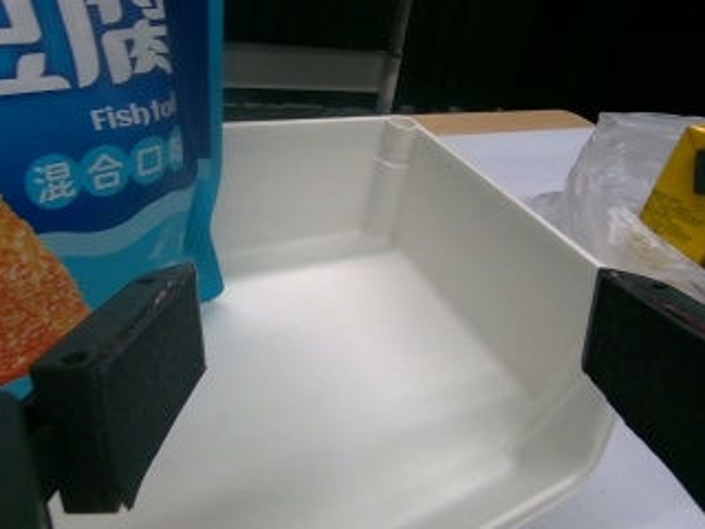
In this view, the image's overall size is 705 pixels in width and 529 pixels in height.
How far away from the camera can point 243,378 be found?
22.2cm

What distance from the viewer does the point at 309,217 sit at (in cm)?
30.0

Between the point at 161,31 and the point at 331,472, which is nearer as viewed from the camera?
the point at 161,31

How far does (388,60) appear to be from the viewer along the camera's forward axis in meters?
1.746

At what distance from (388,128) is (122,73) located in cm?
16.8

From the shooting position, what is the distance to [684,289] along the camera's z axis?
0.223 m

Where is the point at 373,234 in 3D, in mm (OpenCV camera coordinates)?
(14, -20, 322)

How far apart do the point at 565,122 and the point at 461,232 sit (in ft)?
1.502

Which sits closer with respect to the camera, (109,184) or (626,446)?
(109,184)

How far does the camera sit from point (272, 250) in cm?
29.5

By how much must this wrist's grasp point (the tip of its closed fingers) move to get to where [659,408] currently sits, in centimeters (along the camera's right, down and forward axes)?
(4.1, 1.6, -3.6)

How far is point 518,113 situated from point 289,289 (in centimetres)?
49.9

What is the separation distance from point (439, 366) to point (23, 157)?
197 millimetres

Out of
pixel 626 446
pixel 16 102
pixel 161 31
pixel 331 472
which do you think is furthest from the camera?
pixel 626 446

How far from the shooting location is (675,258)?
23.1cm

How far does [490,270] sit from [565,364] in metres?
0.060

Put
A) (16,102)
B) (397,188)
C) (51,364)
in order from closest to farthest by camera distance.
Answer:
(51,364)
(16,102)
(397,188)

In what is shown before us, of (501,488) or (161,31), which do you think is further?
(501,488)

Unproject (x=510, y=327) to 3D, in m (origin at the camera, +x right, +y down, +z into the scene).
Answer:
(0.080, 0.032, 0.242)

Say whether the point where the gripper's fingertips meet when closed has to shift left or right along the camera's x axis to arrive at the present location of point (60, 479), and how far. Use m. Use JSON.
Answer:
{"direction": "left", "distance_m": 0.049}

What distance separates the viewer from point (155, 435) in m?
0.078

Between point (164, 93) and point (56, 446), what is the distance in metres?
0.131

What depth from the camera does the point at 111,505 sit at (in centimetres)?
6.7

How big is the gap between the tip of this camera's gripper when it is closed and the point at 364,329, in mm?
149

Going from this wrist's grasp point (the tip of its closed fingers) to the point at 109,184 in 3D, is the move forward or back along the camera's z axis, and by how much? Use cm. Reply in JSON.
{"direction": "forward", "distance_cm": 4.5}

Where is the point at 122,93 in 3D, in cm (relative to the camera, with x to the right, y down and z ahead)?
(-7.4, -5.5, 15.2)

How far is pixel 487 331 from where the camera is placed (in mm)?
257
